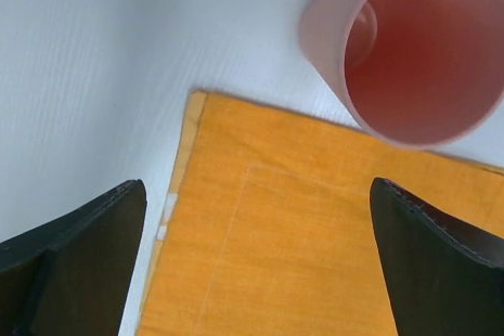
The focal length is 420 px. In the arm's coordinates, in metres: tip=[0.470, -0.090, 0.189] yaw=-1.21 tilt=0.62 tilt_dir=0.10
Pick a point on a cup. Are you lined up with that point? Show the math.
Cup: pixel (427, 49)
Going straight down, the gripper lands at: (218, 101)
Gap right in the picture ≈ 0.115 m
Gap up in the picture ≈ 0.040 m
Picture right, in the arm's axes = (cos(yaw), sin(yaw)) = (cos(-1.21), sin(-1.21)) = (0.353, -0.936)
Picture up, in the arm's axes = (-sin(yaw), cos(yaw)) = (0.936, 0.353)
Move = gap right × picture right + gap up × picture up = 0.115 × (0.353, -0.936) + 0.040 × (0.936, 0.353) = (0.078, -0.094) m
Goal = tip + move = (0.470, -0.090) + (0.078, -0.094) = (0.548, -0.184) m
Distance to move = √(0.078² + (-0.094)²) = 0.122 m
Lined up (within 0.02 m)? 0.122 ≥ 0.02, so no
